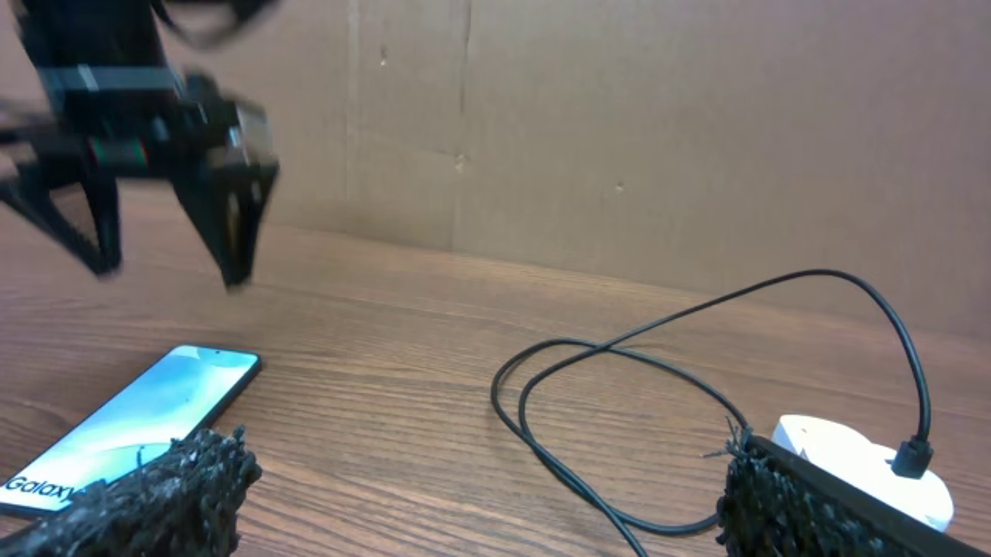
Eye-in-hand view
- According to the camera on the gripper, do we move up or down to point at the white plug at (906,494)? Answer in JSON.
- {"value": "down"}
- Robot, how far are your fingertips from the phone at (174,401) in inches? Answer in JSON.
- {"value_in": 13.6}
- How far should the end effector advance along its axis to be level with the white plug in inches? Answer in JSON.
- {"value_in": 4.9}
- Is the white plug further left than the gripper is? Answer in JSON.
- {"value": false}
